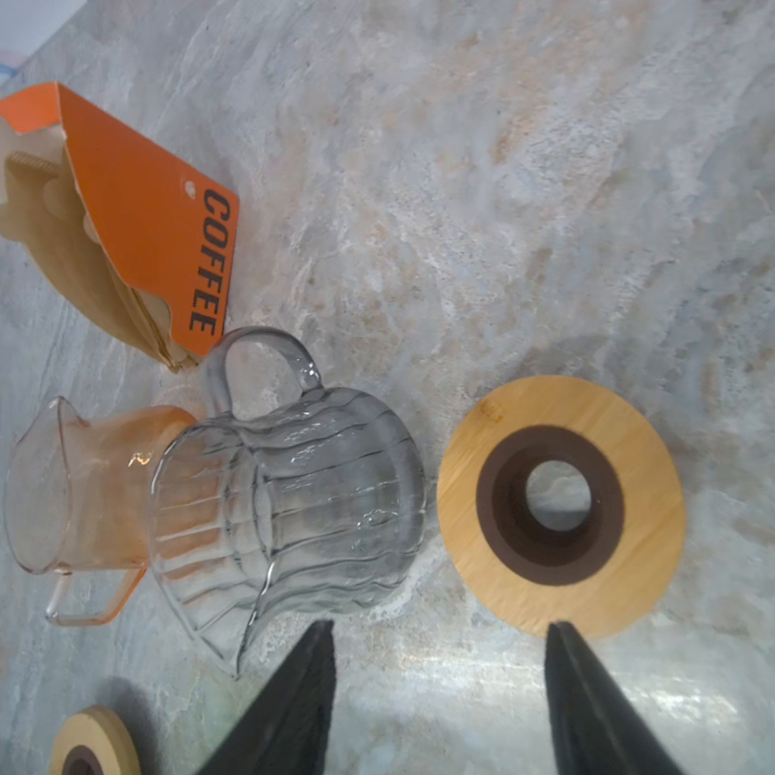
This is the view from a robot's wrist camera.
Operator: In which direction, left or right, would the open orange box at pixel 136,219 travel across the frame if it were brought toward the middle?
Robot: right
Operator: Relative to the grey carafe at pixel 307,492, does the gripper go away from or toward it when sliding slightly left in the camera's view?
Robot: toward
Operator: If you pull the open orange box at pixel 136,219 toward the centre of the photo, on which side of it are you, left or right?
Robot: right
